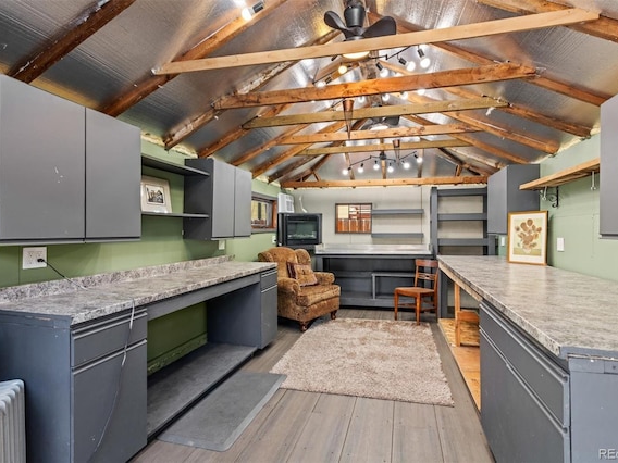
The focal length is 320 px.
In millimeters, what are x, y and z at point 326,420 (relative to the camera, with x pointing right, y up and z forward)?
(131, -1347, 2309)

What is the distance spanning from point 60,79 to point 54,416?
1926 millimetres

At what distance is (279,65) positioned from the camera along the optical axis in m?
3.14

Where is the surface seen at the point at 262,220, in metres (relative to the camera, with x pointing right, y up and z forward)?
(-0.77, 0.19, 5.47)

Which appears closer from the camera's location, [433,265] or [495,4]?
[495,4]

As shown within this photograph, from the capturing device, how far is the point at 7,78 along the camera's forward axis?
5.05 ft

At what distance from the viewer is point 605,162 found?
64.0 inches

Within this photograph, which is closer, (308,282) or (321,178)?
(308,282)

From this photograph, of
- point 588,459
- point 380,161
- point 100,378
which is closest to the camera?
point 588,459

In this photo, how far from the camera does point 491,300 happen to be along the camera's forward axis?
1.78 m

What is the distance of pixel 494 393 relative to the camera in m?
1.71

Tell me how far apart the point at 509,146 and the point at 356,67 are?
2195mm

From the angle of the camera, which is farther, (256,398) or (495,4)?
(256,398)

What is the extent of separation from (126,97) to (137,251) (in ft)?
4.03

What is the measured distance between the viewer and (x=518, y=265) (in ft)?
10.8

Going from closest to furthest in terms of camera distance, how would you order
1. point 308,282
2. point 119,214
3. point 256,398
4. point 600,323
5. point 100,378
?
1. point 600,323
2. point 100,378
3. point 119,214
4. point 256,398
5. point 308,282

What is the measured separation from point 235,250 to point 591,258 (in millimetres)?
3773

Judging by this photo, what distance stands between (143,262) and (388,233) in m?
4.32

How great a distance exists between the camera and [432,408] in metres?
2.42

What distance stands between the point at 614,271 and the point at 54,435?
3523mm

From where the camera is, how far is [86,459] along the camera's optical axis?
1598 mm

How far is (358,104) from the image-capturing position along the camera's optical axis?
4.40 metres

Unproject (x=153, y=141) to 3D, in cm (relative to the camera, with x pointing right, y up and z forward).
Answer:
(-144, 83, 307)
